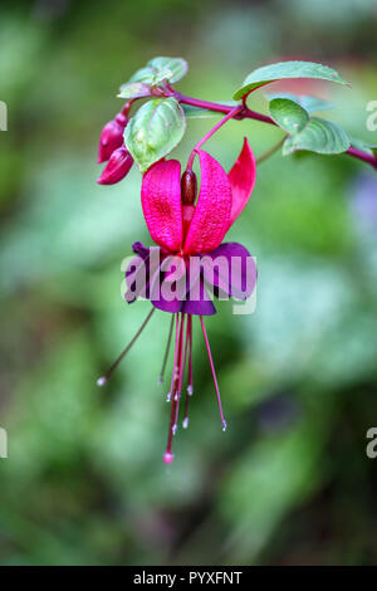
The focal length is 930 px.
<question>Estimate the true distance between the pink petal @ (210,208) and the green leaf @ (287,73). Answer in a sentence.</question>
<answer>From the pink petal @ (210,208) to the green leaf @ (287,73) it is 1.4 inches.</answer>
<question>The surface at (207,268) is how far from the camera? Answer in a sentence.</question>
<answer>From the viewpoint of this photo, the surface at (207,268) is 8.9 inches away.</answer>
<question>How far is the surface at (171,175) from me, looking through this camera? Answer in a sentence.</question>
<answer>In camera coordinates, the surface at (171,175) has a depth of 8.7 inches.</answer>
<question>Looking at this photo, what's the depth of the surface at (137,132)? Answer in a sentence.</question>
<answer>The picture puts the surface at (137,132) at a depth of 8.2 inches.</answer>
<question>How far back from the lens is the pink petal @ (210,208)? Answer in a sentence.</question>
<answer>From the viewpoint of this photo, the pink petal @ (210,208) is 8.7 inches away.</answer>
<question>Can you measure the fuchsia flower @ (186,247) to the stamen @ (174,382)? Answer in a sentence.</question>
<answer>The fuchsia flower @ (186,247) and the stamen @ (174,382) sit about 1.4 inches from each other.</answer>
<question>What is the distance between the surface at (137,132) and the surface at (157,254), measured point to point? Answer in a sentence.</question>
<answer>In the real scene, the surface at (137,132) and the surface at (157,254) are separated by 1.3 inches, point to point.</answer>
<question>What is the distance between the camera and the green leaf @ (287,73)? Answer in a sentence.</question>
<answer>Measured from the camera, the green leaf @ (287,73) is 8.4 inches away.</answer>
